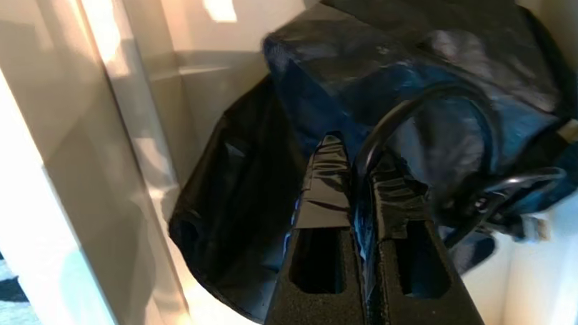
<question>What depth does the camera see point x=442, y=26 at?</question>
<answer>143mm</answer>
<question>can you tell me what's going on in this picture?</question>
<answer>a black gripper is reaching toward some crinkled, shiny black material with a dark curved loop, lying against pale surfaces.</answer>
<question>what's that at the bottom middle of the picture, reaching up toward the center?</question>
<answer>it's a black two-fingered gripper.</answer>
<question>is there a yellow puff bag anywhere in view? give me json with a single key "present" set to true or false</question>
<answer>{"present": false}</answer>
<question>Determine whether point x=424, y=52 or point x=66, y=196 is closer to the camera.</question>
<answer>point x=66, y=196</answer>
<question>What is the Euclidean distance between the point at x=151, y=132 and the point at x=394, y=53?</question>
<answer>86mm</answer>
<question>Which is at less depth: the point at x=151, y=132 or the point at x=394, y=53?</question>
<answer>the point at x=394, y=53</answer>
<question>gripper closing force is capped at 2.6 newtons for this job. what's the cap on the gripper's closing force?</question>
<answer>the closing force is capped at 2.6 newtons.</answer>
